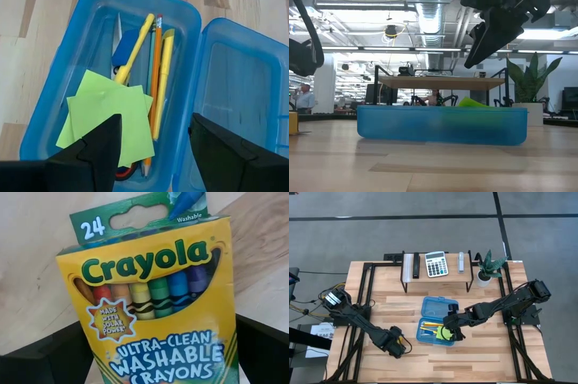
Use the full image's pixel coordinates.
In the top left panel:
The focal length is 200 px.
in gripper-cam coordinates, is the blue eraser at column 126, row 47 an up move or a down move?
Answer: up
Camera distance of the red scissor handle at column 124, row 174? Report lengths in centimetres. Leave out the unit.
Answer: 19.7
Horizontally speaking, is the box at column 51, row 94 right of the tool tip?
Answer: no
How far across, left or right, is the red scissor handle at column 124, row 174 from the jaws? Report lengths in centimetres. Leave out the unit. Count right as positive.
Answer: -2.5
